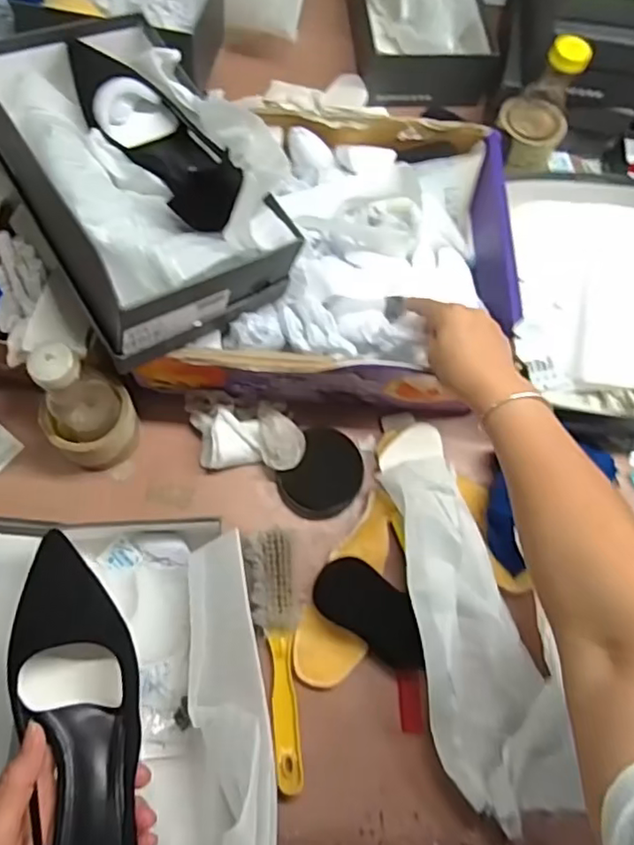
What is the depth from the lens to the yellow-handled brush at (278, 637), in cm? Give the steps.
Edge pixels: (265, 530), (298, 796)
True size across the line of sight: about 26.0 cm
Size in the image = sqrt((298 - 265)^2 + (796 - 530)^2) = 268 px
Focal length: about 600 px
Distance = focal length * true size / size in the image = 600 * 26.0 / 268 = 58.2 cm
